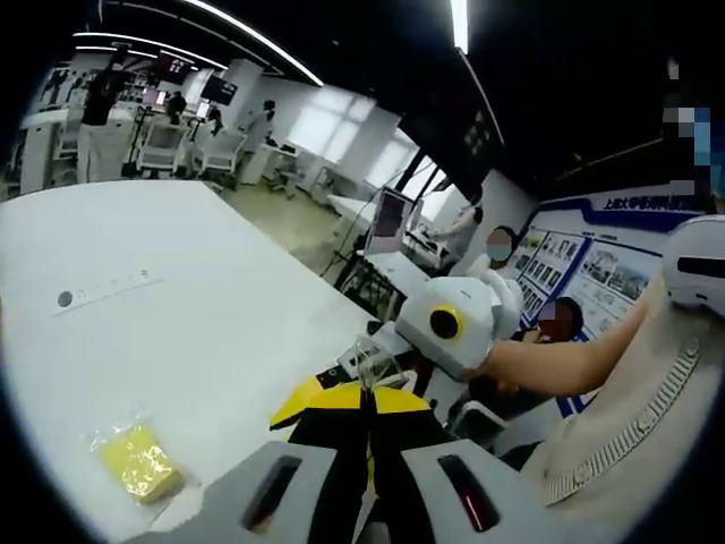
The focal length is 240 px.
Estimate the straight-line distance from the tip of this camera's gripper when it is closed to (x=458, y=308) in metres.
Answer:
0.074

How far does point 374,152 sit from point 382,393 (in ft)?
16.541

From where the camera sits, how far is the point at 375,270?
78.1cm

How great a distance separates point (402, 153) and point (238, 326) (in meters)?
4.776

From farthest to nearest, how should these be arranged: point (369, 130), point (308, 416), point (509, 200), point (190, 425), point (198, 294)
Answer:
1. point (369, 130)
2. point (509, 200)
3. point (198, 294)
4. point (190, 425)
5. point (308, 416)

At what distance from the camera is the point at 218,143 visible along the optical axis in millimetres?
2151

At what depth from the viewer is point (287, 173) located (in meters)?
4.113

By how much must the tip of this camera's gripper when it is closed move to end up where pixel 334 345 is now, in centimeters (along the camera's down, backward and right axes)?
(11.6, -40.6, -7.2)

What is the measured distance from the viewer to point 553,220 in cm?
263.1

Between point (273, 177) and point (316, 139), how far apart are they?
1.351 m

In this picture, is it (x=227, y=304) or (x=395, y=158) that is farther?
(x=395, y=158)

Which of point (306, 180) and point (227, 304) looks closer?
point (227, 304)

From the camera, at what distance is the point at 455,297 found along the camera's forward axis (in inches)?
6.13

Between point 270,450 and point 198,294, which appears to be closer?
point 270,450

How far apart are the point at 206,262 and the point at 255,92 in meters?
6.902

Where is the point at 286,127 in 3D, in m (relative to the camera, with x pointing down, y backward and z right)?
(-3.407, -4.680, -1.910)

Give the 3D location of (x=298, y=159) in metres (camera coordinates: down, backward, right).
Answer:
(-2.357, -4.474, -1.432)

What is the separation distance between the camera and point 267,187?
4.198 metres

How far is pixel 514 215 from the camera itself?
3880 mm

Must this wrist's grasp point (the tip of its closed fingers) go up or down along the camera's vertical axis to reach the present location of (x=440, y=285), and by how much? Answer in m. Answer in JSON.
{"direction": "up", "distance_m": 0.041}

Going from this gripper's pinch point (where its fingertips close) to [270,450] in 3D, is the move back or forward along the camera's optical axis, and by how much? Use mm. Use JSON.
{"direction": "back", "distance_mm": 73}

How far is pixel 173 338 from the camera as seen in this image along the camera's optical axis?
29.7 cm

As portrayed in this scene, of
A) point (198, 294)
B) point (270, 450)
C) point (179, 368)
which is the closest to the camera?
point (270, 450)

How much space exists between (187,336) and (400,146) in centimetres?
492.4

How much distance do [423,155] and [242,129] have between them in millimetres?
3077

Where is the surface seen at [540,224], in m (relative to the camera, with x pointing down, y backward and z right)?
(-0.749, -3.022, 2.754)

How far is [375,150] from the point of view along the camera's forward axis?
4456mm
